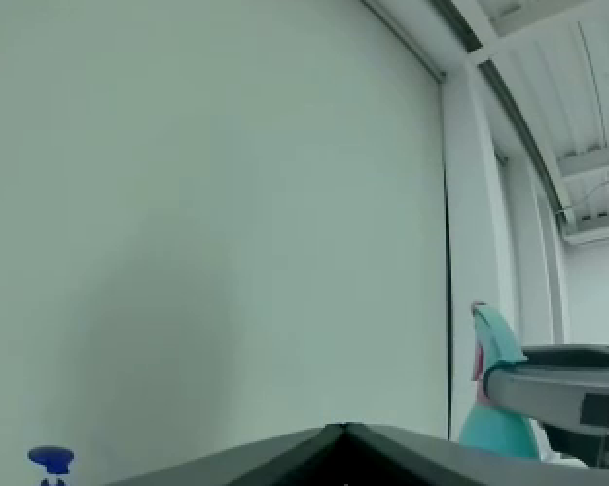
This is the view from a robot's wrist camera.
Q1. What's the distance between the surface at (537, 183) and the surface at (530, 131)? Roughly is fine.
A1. approximately 0.6 m

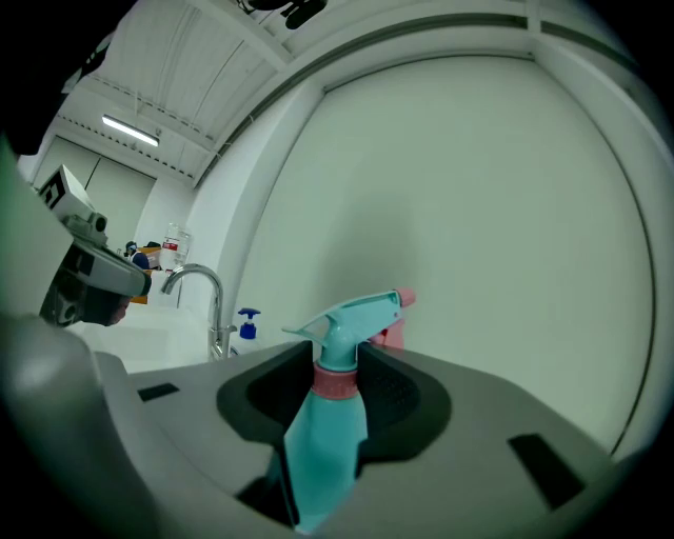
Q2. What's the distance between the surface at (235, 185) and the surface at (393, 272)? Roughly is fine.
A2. approximately 0.9 m

